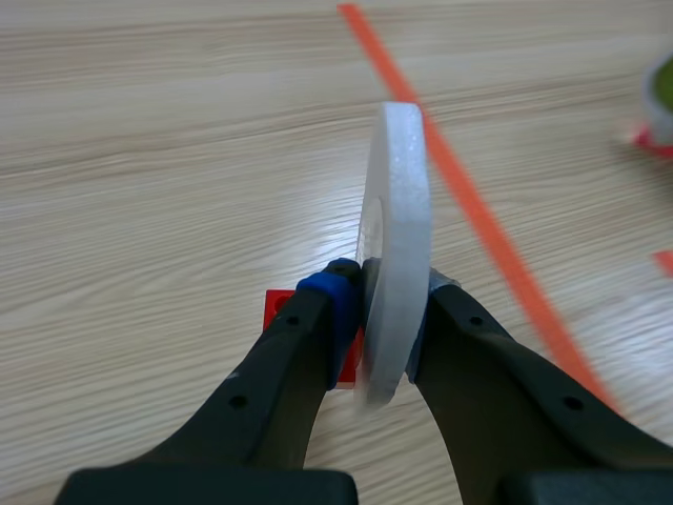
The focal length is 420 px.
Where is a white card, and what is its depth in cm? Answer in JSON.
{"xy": [395, 231], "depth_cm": 10.7}
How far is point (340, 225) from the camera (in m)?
0.256
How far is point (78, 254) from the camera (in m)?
0.223
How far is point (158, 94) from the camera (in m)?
0.291
